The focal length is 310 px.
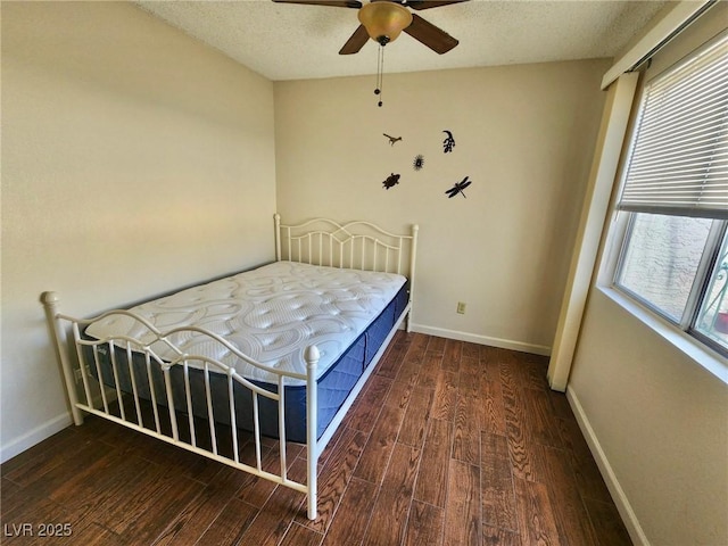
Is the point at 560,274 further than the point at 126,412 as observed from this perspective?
Yes

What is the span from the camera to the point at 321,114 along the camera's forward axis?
3.06m

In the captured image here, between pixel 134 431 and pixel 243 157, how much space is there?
226cm

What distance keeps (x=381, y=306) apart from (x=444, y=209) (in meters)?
1.25

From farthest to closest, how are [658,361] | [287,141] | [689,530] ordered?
[287,141] > [658,361] > [689,530]

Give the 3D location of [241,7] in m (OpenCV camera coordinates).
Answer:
(-0.73, -1.58, 1.84)

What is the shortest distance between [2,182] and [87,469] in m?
1.41

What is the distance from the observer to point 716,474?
957 millimetres

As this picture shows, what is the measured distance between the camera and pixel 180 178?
2252 millimetres

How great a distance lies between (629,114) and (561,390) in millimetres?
1876

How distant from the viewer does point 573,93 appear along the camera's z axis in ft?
7.75

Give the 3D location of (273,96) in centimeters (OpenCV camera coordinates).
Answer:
(-92, -181, 316)

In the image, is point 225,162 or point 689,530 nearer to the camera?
point 689,530

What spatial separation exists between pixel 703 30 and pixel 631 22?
657 mm

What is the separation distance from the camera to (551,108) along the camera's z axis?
243 centimetres

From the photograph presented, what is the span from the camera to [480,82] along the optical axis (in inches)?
101

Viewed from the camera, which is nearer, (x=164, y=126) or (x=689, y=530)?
(x=689, y=530)

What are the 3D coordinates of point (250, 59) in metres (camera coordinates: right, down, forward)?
(-0.95, -1.78, 2.59)

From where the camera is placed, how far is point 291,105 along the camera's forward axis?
3.13 meters

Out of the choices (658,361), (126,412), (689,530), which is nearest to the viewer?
(689,530)

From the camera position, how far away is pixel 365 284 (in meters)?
2.54

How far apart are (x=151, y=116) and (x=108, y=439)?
1.96 m

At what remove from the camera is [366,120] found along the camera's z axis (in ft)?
9.59
